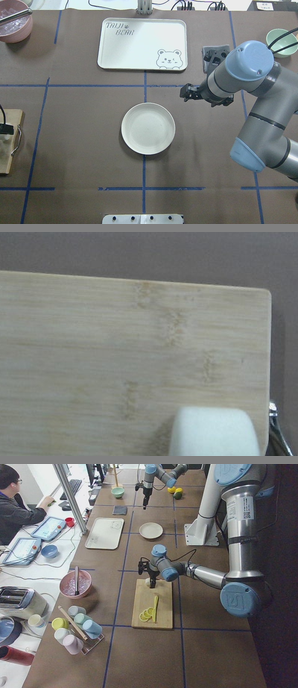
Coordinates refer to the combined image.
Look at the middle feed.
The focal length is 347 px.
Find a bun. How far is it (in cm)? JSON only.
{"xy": [214, 438], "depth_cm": 14.4}
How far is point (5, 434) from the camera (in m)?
0.174
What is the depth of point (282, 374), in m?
0.194
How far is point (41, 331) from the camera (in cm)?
18.1
